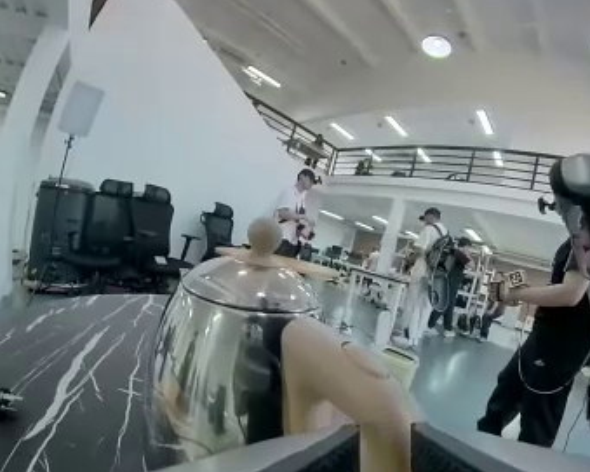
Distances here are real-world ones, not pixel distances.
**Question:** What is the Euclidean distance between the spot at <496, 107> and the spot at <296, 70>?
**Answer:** 527.8 cm

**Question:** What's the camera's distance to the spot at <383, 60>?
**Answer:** 580.1 cm

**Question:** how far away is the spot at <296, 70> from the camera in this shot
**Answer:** 727.5 cm

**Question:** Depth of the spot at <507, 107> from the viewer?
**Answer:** 416.8 cm

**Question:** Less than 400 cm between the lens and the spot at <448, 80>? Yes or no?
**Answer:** No

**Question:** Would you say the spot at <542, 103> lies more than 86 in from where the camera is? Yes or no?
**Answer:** Yes

